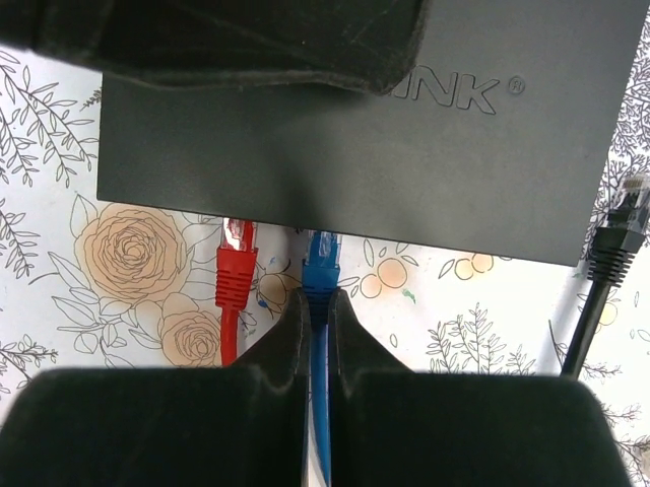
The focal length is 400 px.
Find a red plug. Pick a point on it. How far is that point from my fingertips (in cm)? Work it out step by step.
Where the fingertips would meet: pixel (321, 299), depth: about 14.9 cm
Red plug: pixel (236, 253), depth: about 14.0 cm
Forward = object depth - fingertip depth = 14.0 - 14.9 = -0.9 cm
Right of the fingertips: about -3.0 cm
Down from the fingertips: about -1.7 cm
Distance = sqrt(forward^2 + right^2 + down^2) = sqrt((-0.9)^2 + (-3.0)^2 + (-1.7)^2) = 3.6 cm
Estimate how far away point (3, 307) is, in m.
0.150
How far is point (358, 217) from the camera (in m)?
0.127
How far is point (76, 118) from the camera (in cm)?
13.9
